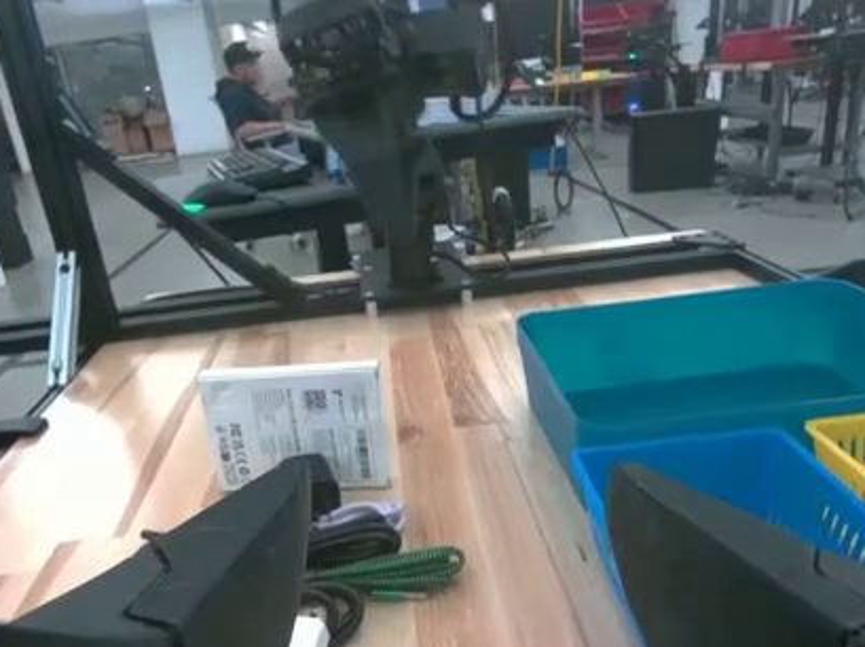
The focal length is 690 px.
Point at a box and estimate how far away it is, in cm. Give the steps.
Position in the image: (288, 413)
Edges: (211, 432), (384, 423)
Apparent size = sqrt((384 - 211)^2 + (432 - 423)^2) = 173 px
Physical size ≈ 11.5 cm
Depth = focal length * physical size / apparent size = 690 * 11.5 / 173 = 45.9 cm
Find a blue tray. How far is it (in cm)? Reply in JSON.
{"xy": [753, 468], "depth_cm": 36.0}
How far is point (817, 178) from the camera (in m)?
3.878
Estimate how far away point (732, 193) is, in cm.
426.9
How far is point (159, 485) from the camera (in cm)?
48.7
